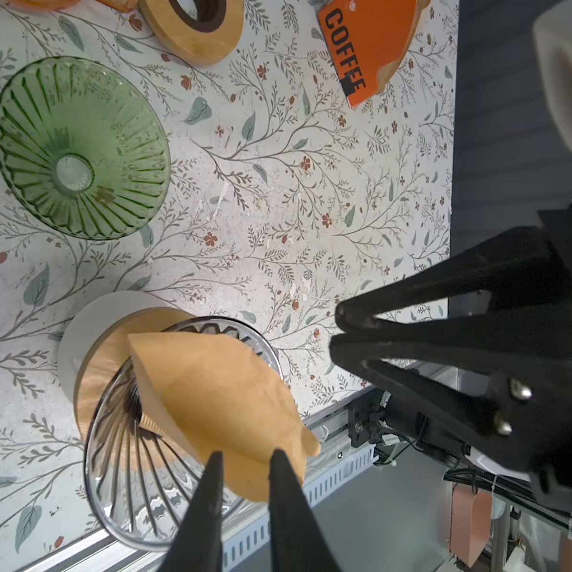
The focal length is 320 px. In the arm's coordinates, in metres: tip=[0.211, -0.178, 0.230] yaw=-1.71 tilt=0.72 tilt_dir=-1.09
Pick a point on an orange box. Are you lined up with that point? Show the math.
Orange box: pixel (368, 28)
Going straight down, the gripper lands at: (124, 366)
Gap right in the image: about 0.285 m
Gap up in the image: about 0.302 m
Image right, in the arm's axes = (cos(yaw), sin(yaw)) = (cos(-1.71), sin(-1.71)) = (-0.139, -0.990)
Image up, in the arm's axes = (-sin(yaw), cos(yaw)) = (0.990, -0.139)
Move = gap right * image right + gap up * image up = 0.285 * (-0.139, -0.990) + 0.302 * (0.990, -0.139) = (0.259, -0.324) m
Goal = tip + move = (0.211, -0.178) + (0.259, -0.324) = (0.470, -0.502) m
Distance to move = sqrt(0.259^2 + (-0.324)^2) = 0.415 m
Lined up (within 0.02 m)? 0.415 >= 0.02, so no
